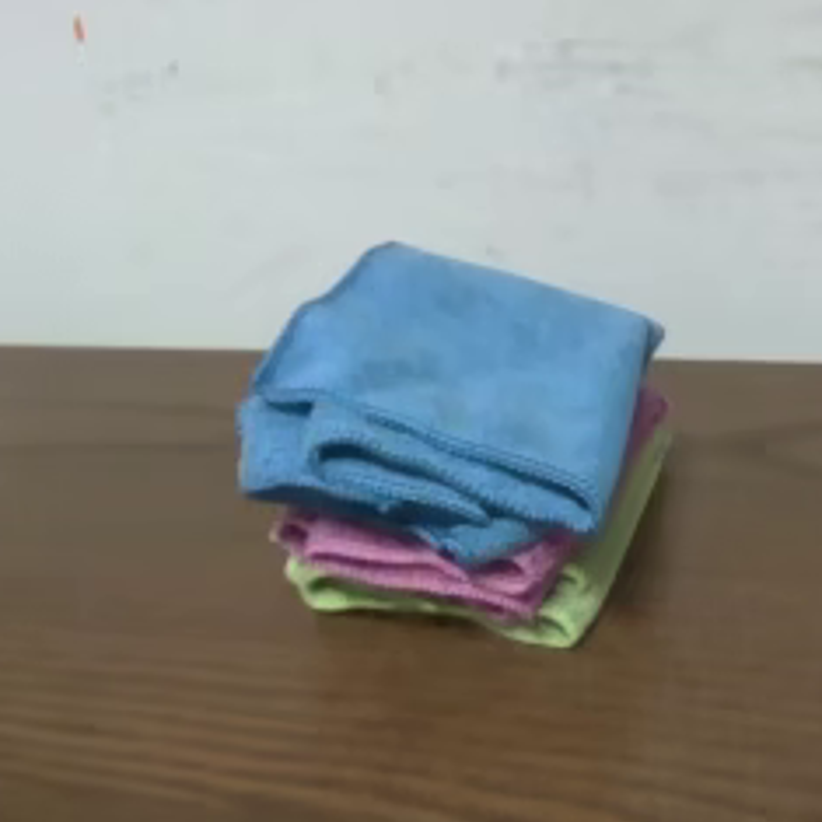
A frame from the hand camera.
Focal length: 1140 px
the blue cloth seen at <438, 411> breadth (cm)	13
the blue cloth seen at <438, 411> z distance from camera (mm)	377
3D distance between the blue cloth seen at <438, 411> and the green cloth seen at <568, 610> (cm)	8
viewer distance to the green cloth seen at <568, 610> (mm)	402
